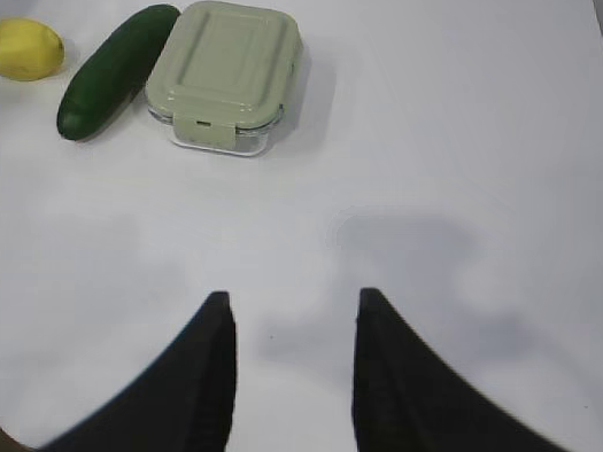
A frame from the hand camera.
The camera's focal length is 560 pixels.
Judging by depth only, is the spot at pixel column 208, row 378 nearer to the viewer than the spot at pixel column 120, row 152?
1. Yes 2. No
1. Yes
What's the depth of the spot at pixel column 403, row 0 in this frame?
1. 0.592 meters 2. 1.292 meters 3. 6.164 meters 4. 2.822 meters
1. 0.592 meters
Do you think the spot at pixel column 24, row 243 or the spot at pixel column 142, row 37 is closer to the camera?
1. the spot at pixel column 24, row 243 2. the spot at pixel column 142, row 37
1. the spot at pixel column 24, row 243
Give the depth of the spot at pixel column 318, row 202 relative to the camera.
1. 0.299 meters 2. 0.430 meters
2. 0.430 meters
